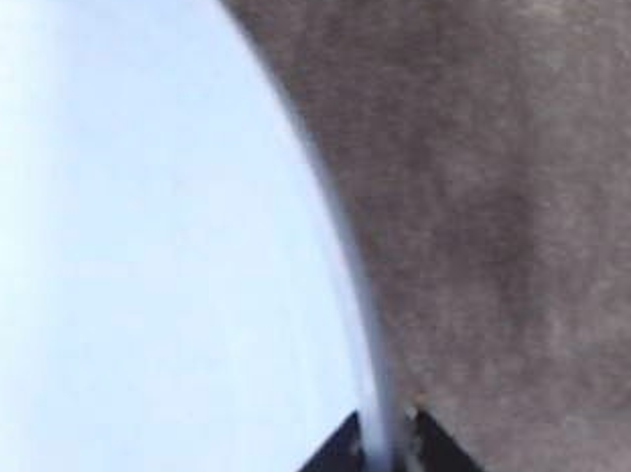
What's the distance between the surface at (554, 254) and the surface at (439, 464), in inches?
Looks like 5 in.

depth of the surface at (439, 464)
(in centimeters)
Roughly 11 cm.

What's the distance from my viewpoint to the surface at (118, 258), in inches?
7 in, roughly.

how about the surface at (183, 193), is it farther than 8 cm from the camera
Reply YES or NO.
YES

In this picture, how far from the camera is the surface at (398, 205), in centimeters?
Roughly 24 cm.

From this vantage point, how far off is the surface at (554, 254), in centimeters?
Close to 22 cm.

